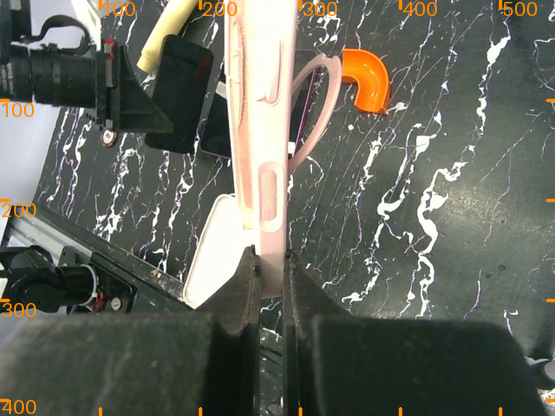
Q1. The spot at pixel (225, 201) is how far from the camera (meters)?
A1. roughly 0.436 meters

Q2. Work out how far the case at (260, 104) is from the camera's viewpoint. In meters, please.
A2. roughly 0.101 meters

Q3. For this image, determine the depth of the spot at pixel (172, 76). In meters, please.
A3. roughly 0.435 meters

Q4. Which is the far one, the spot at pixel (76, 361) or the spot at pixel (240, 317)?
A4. the spot at pixel (240, 317)

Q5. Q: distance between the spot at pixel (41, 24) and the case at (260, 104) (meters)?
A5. roughly 0.777 meters

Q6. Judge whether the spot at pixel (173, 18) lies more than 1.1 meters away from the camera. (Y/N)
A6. N

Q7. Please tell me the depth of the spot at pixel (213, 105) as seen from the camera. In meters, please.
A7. roughly 0.476 meters

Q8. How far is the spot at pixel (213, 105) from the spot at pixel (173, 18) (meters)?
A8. roughly 0.162 meters

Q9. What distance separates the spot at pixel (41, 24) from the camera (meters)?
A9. roughly 0.644 meters

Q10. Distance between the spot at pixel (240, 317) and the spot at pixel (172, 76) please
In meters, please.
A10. roughly 0.428 meters

